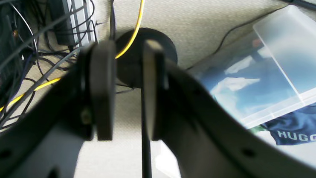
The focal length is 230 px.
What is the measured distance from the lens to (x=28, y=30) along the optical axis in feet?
2.090

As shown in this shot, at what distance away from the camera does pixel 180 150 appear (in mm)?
89

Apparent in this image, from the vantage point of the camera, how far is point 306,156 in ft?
2.586

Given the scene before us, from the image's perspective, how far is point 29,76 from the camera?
0.772 meters

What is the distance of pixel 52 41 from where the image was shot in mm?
692

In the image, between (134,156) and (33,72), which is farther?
(134,156)

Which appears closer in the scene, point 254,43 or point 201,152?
point 201,152

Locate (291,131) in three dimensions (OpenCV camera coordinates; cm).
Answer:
(37.9, 12.0, 73.7)

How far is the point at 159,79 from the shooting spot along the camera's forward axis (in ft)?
0.301

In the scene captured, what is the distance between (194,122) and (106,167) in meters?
1.275

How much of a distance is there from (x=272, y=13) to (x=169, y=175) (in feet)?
1.790

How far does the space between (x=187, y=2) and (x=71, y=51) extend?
0.373 metres

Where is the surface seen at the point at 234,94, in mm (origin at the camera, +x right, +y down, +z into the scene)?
(218, 15, 721)

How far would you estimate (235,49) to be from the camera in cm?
75.6

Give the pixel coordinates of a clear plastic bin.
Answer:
[314,95]

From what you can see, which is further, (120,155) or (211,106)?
(120,155)

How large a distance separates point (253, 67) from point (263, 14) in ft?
0.514

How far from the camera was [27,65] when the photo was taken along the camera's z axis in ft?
2.203
